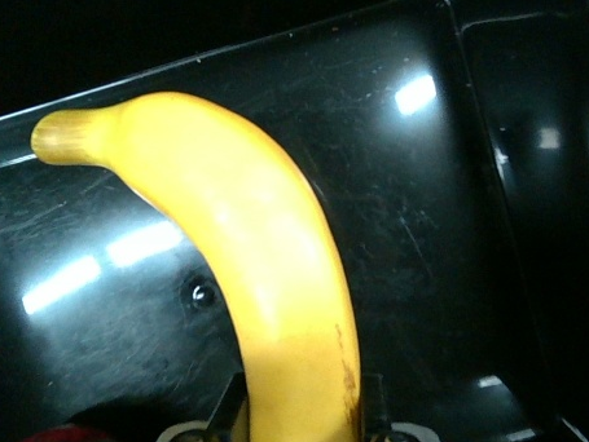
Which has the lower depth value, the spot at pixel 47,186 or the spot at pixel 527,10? The spot at pixel 527,10
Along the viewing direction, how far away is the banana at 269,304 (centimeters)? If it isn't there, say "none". About 13.3 cm
